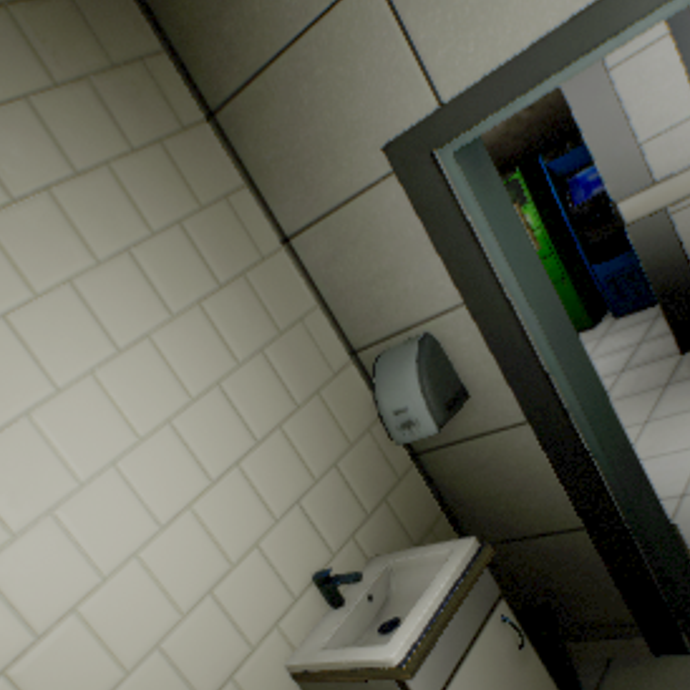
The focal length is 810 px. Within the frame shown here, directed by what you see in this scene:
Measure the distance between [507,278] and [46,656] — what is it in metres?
1.82

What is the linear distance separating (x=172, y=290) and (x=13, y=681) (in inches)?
52.0

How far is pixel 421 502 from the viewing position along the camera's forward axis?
3268 mm

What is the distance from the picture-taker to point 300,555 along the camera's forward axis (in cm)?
274

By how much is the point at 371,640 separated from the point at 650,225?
4022mm

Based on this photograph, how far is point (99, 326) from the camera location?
252 centimetres

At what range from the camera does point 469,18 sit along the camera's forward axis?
2475mm

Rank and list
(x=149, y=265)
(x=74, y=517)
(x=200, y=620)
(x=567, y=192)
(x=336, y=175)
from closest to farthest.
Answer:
(x=74, y=517)
(x=200, y=620)
(x=149, y=265)
(x=336, y=175)
(x=567, y=192)

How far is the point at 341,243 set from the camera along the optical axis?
9.97 ft

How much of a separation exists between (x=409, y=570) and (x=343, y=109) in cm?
155

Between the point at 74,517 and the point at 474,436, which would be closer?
the point at 74,517

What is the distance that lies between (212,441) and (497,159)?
6.76 m

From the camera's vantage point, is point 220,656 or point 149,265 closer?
point 220,656

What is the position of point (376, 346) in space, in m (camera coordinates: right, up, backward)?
(0.12, -0.03, -3.16)

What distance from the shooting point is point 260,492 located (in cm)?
272

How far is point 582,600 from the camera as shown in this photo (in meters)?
3.15

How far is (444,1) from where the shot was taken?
2494mm

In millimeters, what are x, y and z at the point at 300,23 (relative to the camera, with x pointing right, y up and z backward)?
(-130, 948, -2766)

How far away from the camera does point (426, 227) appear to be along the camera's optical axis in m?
2.80

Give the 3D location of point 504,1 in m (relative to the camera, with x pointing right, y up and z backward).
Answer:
(0.44, 0.89, -2.40)

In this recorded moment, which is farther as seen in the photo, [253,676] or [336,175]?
[336,175]

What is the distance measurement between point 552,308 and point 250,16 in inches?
53.2

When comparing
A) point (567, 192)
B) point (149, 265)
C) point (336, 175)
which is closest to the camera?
point (149, 265)
